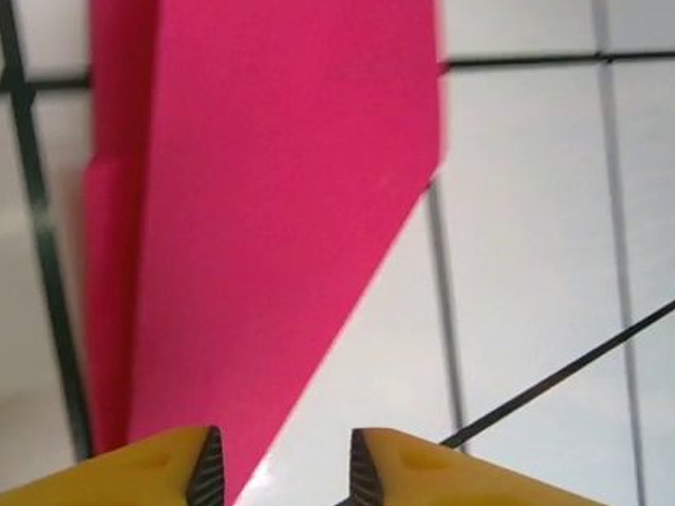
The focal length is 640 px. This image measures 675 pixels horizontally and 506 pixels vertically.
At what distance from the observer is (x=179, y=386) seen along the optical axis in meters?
0.120

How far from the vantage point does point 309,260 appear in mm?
141

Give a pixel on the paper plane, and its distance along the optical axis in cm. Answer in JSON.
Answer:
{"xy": [281, 124], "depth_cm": 13.4}

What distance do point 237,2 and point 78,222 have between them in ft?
0.182

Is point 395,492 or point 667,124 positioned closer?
point 395,492

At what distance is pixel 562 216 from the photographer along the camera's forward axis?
21.4 cm

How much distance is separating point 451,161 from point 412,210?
0.072 ft

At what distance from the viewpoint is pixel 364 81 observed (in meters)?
0.151

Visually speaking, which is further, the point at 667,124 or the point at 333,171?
the point at 667,124

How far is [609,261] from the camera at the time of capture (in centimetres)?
23.7

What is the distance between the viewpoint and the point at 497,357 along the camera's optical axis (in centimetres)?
19.2

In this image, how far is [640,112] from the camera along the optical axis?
0.823 ft

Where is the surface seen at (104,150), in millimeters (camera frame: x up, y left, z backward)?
(18, 41, -110)

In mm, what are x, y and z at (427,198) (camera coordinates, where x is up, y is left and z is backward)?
(14, -23, -169)

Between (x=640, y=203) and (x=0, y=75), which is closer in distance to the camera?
(x=0, y=75)

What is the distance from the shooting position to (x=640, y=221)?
252 mm

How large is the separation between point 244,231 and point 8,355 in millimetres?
49
